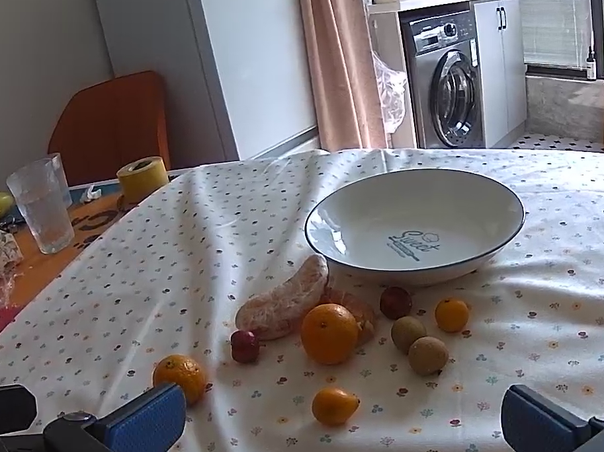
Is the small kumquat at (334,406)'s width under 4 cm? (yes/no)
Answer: Yes.
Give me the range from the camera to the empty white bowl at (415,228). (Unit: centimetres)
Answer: ~50.6 cm.
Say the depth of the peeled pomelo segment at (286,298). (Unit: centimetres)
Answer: ~39.7 cm.
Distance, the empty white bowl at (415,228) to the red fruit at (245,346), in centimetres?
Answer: ~22.5 cm.
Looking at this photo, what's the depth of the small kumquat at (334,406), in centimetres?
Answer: ~30.6 cm.
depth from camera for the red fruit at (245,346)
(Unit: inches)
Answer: ~14.7 in.
